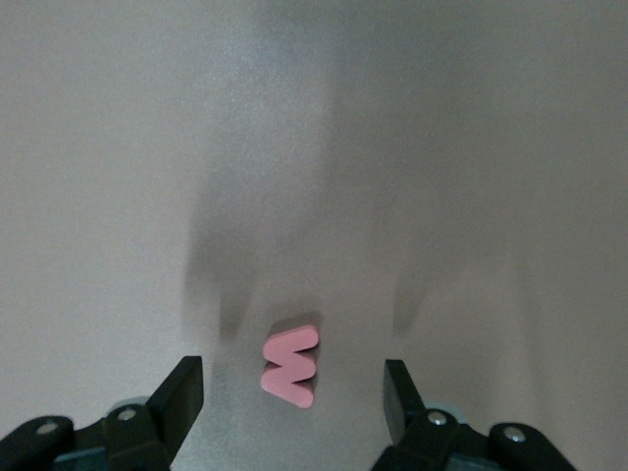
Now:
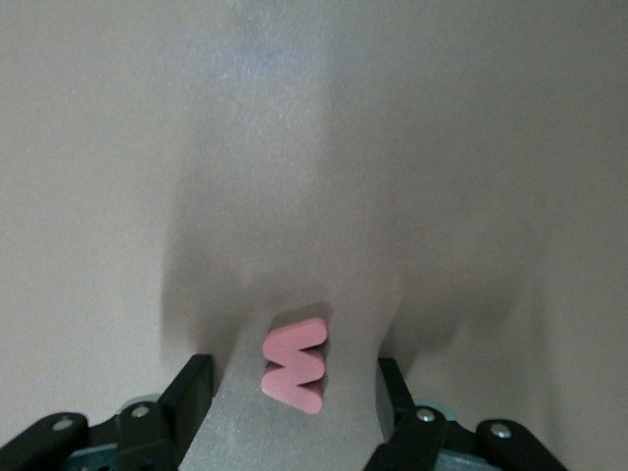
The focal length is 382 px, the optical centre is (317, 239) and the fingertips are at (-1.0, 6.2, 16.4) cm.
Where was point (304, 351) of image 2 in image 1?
[298, 353]
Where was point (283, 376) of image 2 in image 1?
[280, 374]
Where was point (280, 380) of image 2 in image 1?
[277, 378]
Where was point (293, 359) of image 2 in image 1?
[289, 360]
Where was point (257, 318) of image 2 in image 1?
[258, 324]
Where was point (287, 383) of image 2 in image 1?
[283, 380]
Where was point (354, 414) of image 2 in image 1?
[340, 409]
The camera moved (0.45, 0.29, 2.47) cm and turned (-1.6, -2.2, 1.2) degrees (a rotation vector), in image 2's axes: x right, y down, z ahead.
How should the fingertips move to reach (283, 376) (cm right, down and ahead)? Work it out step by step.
Match in image 1: (280, 374)
Lens distortion: small
With the camera's turn undone = (280, 374) rotated by (1.6, 2.2, -1.2) degrees = (298, 362)
Disparity in x = 298 − 283 = 15 px
Pixels from centre = 298 − 317 = -19 px
Depth = (focal length × move right − pixels from centre × move ahead) ÷ disparity = (382 × 0.45 − (-19) × 2.47) ÷ 15 = (171.9 − (-46.93)) ÷ 15 = 218.83 ÷ 15 = 14.6 cm
Right of the camera = (x − centre x) × depth ÷ focal length = (283 − 317) × 14.6 ÷ 382 = -1.3 cm
Down from the camera = (y − centre y) × depth ÷ focal length = (376 − 239) × 14.6 ÷ 382 = 5.2 cm
Offset = (right, down, depth) − fingertips = (-1.3, 5.2, 14.6) − (-1.0, 6.2, 16.4) = (-0.3, -1.0, -1.8) cm
Would closing now pinch that exact spot? maybe
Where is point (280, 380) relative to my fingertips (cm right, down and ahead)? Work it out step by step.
Match in image 1: (277, 378)
Lens distortion: small
With the camera's turn undone = (277, 378) rotated by (1.6, 2.2, -1.2) degrees = (295, 366)
Disparity in x = 295 − 280 = 15 px
Pixels from centre = 295 − 317 = -22 px
Depth = (focal length × move right − pixels from centre × move ahead) ÷ disparity = (382 × 0.45 − (-22) × 2.47) ÷ 15 = (171.9 − (-54.34)) ÷ 15 = 226.24 ÷ 15 = 15.1 cm
Right of the camera = (x − centre x) × depth ÷ focal length = (280 − 317) × 15.1 ÷ 382 = -1.5 cm
Down from the camera = (y − centre y) × depth ÷ focal length = (380 − 239) × 15.1 ÷ 382 = 5.6 cm
Offset = (right, down, depth) − fingertips = (-1.5, 5.6, 15.1) − (-1.0, 6.2, 16.4) = (-0.5, -0.6, -1.3) cm
Would closing now pinch that exact spot? yes
